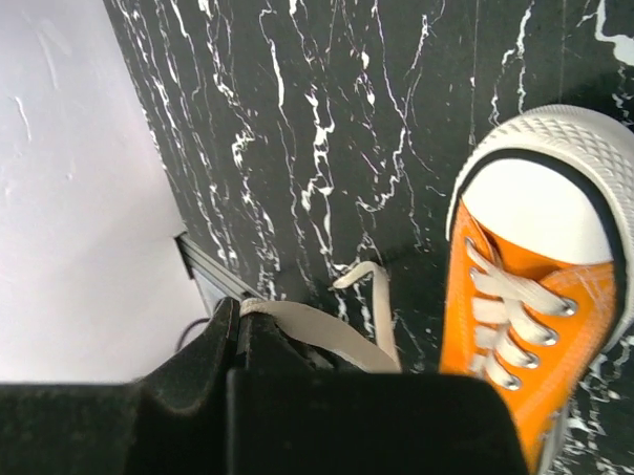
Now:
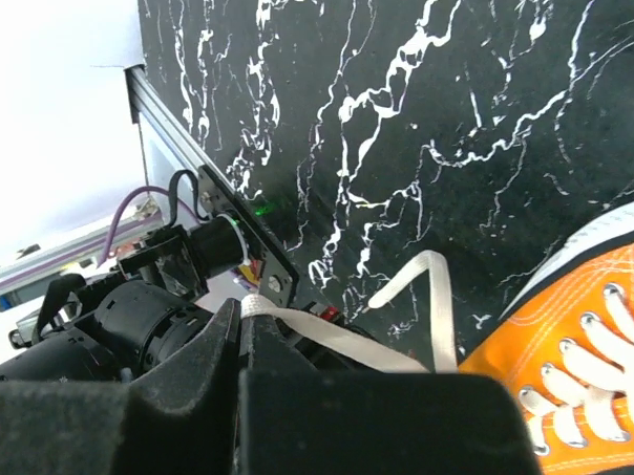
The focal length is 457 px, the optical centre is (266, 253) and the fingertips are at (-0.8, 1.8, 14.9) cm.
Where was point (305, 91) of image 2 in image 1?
[279, 199]
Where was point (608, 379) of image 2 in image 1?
[499, 314]
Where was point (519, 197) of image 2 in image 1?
[423, 212]
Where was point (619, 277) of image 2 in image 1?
[466, 231]
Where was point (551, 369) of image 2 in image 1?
[475, 328]
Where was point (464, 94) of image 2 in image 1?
[359, 156]
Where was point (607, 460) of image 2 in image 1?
[545, 392]
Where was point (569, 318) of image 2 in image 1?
[466, 279]
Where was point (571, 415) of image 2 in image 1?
[494, 359]
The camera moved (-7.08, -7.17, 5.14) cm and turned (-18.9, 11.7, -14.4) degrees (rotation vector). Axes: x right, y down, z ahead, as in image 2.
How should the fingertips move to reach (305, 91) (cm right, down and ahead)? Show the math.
Match in image 1: (279, 199)
Lens distortion: small
Without the rotation = (279, 199) rotated by (18.9, -11.7, 14.4) degrees = (217, 26)
Shift in x = 217 - 305 = -88 px
Pixels from centre = 217 - 266 = -49 px
Depth = (focal length * move right - pixels from centre * move ahead) / shift = (457 * (-7.08) - (-49) * 5.14) / (-88) = (-3235.56 - (-251.86)) / (-88) = -2983.7 / (-88) = 33.9 cm
Right of the camera = (x - centre x) * depth / focal length = (305 - 266) * 33.9 / 457 = 2.9 cm
Down from the camera = (y - centre y) * depth / focal length = (91 - 253) * 33.9 / 457 = -12.0 cm
Offset = (right, down, depth) - fingertips = (2.9, -12.0, 33.9) - (-0.8, 1.8, 14.9) = (3.7, -13.8, 19.0) cm
Between the fingers? no
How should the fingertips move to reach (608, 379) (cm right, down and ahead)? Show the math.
Match in image 1: (499, 314)
Lens distortion: small
Without the rotation = (499, 314) rotated by (18.9, -11.7, 14.4) degrees = (388, 205)
Shift in x = 388 - 608 = -220 px
Pixels from centre = 388 - 266 = 122 px
Depth = (focal length * move right - pixels from centre * move ahead) / shift = (457 * (-7.08) - 122 * 5.14) / (-220) = (-3235.56 - 627.08) / (-220) = -3862.64 / (-220) = 17.6 cm
Right of the camera ~ 13.4 cm
Down from the camera ~ 4.9 cm
Offset = (right, down, depth) - fingertips = (13.4, 4.9, 17.6) - (-0.8, 1.8, 14.9) = (14.2, 3.1, 2.7) cm
Between the fingers? no
